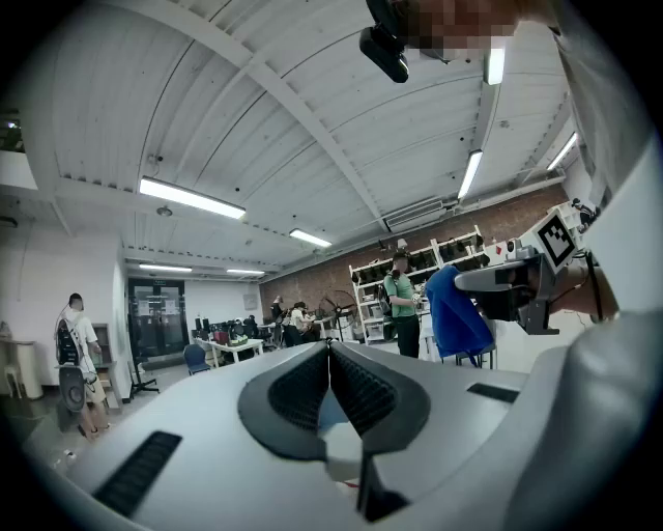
Input: camera to the spot at (362, 263) distance pls
Use feet.
Output: about 14.5 ft
Input: What distance separates the spot at (304, 203) from the camera (feet)?
Output: about 8.4 ft
Input: Depth estimate for the spot at (272, 207), please. Use feet.
Output: about 8.1 ft
Input: Which lies at the greater depth: the spot at (426, 228) or the spot at (301, 277)?
Output: the spot at (301, 277)
